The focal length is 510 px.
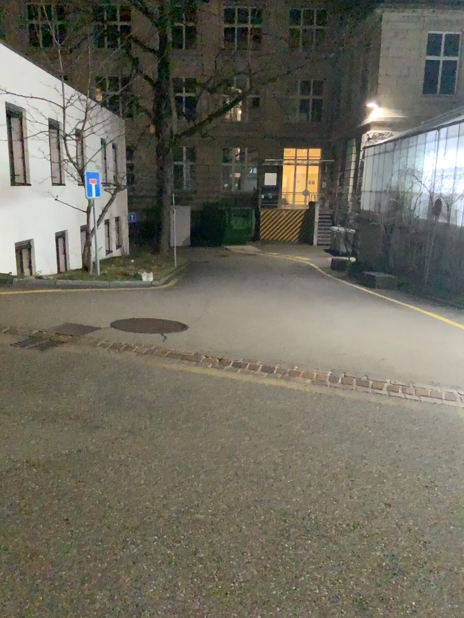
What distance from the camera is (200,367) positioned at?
4.90 metres

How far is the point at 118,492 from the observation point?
9.34ft

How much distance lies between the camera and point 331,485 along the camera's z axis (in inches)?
120

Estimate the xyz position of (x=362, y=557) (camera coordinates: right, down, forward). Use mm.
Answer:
(627, 1220, 2453)

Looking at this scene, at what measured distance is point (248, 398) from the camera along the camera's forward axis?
4297mm

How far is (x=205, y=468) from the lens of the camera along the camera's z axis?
3.16m

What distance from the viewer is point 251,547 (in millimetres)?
2473

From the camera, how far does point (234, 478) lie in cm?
308

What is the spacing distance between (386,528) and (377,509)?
164mm

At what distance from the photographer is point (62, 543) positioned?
2416mm

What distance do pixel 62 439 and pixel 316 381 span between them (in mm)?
2301

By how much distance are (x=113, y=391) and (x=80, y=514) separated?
1.67 metres

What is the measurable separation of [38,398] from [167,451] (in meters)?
1.31

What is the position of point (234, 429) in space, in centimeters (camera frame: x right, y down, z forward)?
(2, 92, 372)

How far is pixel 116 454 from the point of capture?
326 centimetres

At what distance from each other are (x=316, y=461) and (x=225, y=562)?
114 cm

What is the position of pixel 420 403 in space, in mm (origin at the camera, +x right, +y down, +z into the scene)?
(1596, 851, 4332)
